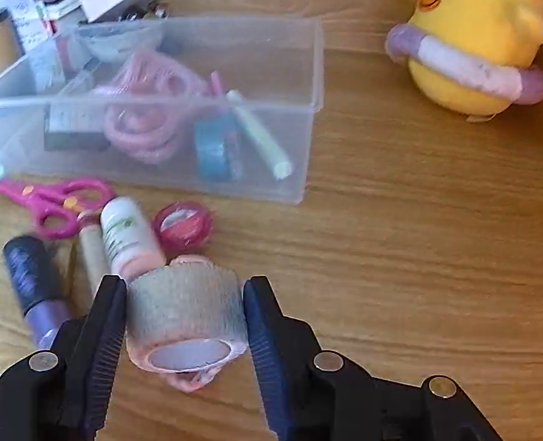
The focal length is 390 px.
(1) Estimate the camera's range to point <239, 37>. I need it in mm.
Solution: Around 326 mm
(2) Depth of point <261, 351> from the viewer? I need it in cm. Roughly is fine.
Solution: Around 9 cm
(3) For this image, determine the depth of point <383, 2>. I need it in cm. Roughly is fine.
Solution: Around 39 cm
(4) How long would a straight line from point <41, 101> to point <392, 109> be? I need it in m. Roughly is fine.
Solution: Around 0.30 m
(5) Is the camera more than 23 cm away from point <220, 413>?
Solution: No
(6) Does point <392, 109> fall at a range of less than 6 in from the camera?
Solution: No
